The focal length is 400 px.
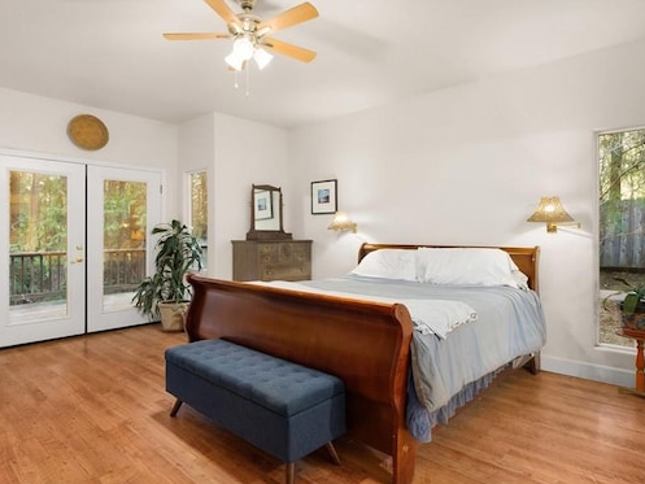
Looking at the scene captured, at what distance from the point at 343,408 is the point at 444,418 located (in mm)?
557

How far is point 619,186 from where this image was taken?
129 inches

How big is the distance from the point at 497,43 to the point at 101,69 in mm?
3354

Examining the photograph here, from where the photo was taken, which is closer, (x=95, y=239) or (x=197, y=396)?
(x=197, y=396)

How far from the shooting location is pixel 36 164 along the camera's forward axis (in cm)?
421

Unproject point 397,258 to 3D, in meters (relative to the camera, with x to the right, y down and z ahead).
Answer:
(0.75, 0.17, 3.96)

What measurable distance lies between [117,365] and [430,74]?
3920 millimetres

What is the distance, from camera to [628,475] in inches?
78.8

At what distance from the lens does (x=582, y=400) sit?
9.47ft

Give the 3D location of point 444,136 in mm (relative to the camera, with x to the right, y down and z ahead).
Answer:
(1244, -1077, 4048)

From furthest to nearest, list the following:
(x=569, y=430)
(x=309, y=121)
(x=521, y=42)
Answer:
(x=309, y=121) → (x=521, y=42) → (x=569, y=430)

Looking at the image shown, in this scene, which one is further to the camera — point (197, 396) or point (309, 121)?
point (309, 121)

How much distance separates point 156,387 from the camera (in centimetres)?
309

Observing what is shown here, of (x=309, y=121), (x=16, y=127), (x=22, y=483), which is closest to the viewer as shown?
(x=22, y=483)

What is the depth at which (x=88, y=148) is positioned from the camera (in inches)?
178

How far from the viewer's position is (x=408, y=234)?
4323 millimetres

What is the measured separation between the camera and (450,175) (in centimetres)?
401

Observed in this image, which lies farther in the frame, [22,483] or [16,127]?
[16,127]

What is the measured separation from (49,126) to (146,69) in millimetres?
1635

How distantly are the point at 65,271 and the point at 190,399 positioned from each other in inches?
119

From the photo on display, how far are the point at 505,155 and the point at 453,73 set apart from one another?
2.93 ft

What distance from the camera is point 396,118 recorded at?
14.5 ft

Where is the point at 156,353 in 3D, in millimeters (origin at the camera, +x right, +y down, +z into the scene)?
(-1662, 1112, 3936)
